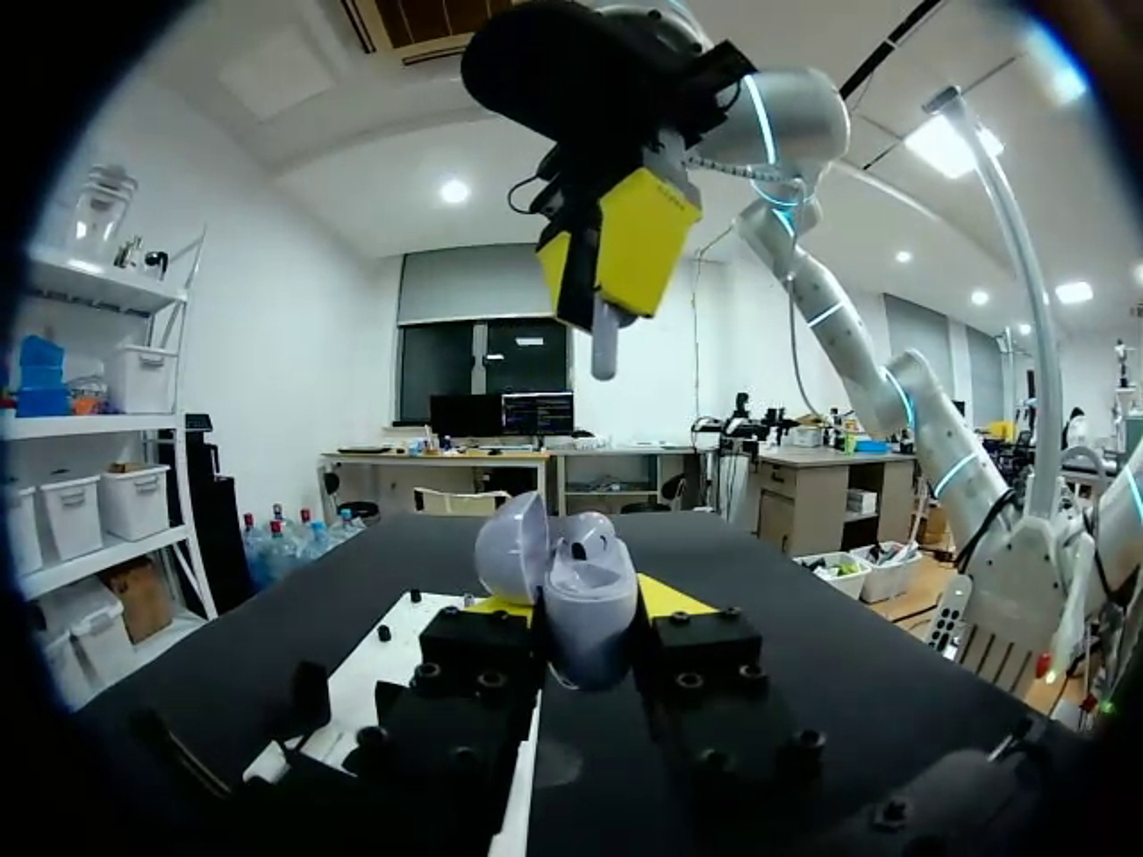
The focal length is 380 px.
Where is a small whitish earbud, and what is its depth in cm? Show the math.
Pixel: (606, 340)
Edge pixels: (609, 380), (614, 305)
Size in the image = √((614 − 609)² + (380 − 305)²) = 75 px
Real size ≈ 2.1 cm
Depth = focal length × real size / size in the image = 380 × 2.1 / 75 = 10.6 cm
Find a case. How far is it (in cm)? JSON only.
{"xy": [574, 581], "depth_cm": 9.4}
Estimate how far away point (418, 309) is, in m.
2.951
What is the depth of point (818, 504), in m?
1.621
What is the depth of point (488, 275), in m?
2.960
